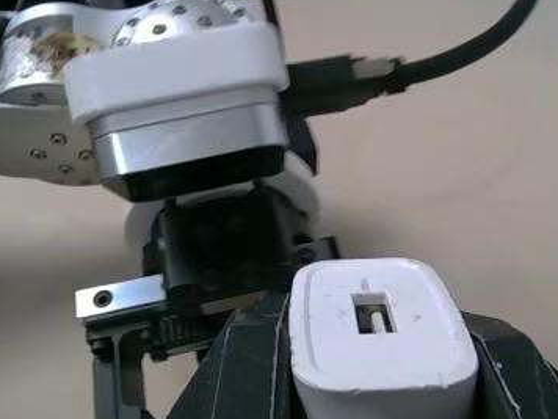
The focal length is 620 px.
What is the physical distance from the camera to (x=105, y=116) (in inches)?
5.50

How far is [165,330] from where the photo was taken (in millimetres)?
174

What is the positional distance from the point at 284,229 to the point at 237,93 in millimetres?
59

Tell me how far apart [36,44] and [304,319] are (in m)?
0.196

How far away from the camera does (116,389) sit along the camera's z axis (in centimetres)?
16.5

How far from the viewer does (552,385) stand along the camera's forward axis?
0.219ft

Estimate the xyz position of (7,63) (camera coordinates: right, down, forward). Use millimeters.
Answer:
(-99, -53, 237)

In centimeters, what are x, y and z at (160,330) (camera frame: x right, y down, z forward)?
(-3.3, 3.4, 17.4)

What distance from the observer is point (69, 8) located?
0.801 ft

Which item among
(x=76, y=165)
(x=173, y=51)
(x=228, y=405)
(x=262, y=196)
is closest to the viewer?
(x=228, y=405)

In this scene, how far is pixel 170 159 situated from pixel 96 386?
0.229 ft

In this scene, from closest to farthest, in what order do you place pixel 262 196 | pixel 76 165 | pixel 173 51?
pixel 173 51
pixel 262 196
pixel 76 165

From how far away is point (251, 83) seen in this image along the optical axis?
0.136 m

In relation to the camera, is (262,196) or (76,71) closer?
(76,71)

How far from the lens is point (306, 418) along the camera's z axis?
0.221 feet

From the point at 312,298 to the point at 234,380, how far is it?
0.058 feet

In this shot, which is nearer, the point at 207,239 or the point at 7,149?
the point at 207,239

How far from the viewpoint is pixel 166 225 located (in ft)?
0.587

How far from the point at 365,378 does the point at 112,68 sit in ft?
0.319

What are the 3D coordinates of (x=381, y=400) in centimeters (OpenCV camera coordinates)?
(1.1, 2.0, 6.4)

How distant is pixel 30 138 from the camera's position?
0.784 ft

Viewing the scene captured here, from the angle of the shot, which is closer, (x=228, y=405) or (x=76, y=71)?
(x=228, y=405)

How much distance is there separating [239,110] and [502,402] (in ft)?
0.297
